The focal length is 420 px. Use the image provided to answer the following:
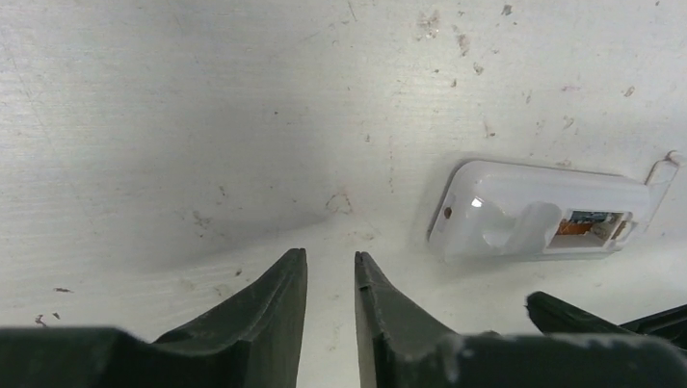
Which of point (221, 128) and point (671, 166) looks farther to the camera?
point (671, 166)

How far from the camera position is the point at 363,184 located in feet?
0.55

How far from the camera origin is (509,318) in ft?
0.87

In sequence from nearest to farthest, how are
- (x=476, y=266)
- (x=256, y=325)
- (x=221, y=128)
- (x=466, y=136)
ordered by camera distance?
(x=256, y=325), (x=221, y=128), (x=466, y=136), (x=476, y=266)

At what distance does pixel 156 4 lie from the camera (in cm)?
11.3

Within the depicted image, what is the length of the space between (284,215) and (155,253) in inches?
1.89

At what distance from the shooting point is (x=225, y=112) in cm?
13.3

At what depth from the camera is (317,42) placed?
0.13 m

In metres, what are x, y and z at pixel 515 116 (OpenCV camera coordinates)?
(0.074, -0.033, 0.182)

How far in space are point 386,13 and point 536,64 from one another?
0.241 feet

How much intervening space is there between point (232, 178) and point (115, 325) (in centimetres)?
7.4

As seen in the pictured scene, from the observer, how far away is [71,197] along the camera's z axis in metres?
0.13

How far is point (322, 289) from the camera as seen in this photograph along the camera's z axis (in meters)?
0.19

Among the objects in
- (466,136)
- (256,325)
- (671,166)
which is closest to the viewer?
(256,325)

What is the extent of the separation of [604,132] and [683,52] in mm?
52

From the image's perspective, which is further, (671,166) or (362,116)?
(671,166)

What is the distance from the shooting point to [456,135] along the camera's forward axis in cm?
17.4

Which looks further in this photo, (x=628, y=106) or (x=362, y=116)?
(x=628, y=106)

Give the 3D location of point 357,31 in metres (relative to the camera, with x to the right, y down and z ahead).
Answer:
(0.005, -0.053, 0.137)

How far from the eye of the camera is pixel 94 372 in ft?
0.11

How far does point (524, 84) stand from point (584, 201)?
0.220 ft

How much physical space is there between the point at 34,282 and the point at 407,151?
0.459ft

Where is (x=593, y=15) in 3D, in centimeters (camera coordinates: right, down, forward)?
(10.2, -7.3, 17.1)
